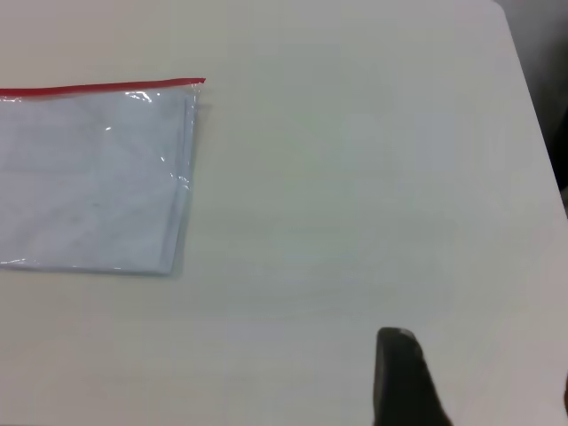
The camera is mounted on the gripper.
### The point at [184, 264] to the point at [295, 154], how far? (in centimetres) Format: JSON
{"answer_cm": 17.1}

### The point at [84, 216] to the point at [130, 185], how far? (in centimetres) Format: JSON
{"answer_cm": 5.6}

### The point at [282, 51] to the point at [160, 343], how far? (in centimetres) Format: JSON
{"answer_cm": 38.7}

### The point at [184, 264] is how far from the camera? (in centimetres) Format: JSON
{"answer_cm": 51.7}

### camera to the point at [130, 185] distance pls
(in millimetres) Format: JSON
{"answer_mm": 564}

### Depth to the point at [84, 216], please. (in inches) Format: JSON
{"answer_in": 21.4}

